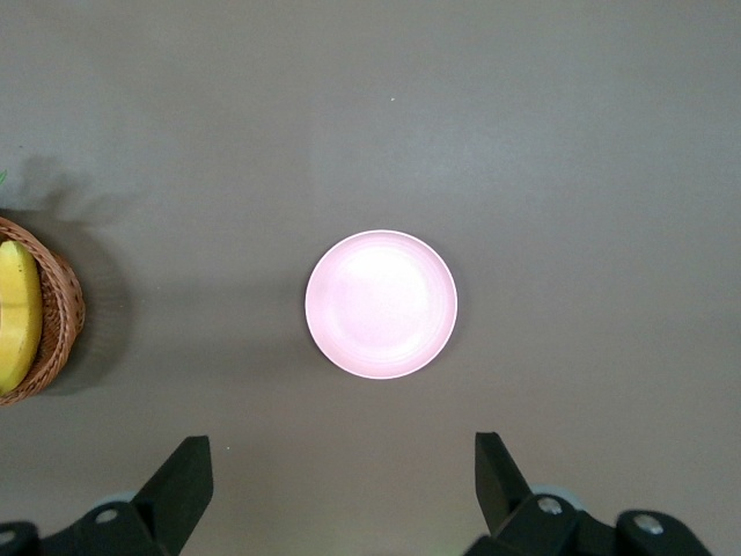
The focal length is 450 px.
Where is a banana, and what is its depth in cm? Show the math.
Location: (21, 317)
Edges: (21, 244), (21, 380)
Size in the image = 380 - 244 = 136 px
True size ≈ 16.8 cm
Distance = focal length × true size / size in the image = 450 × 16.8 / 136 = 55.6 cm
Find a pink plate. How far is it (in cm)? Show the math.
Location: (382, 300)
Edges: (306, 304), (456, 304)
Size in the image = 456 - 306 = 150 px
True size ≈ 19.5 cm
Distance = focal length × true size / size in the image = 450 × 19.5 / 150 = 58.5 cm
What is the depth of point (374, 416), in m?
0.627
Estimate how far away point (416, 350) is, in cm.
59.9
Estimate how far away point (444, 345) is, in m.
0.585
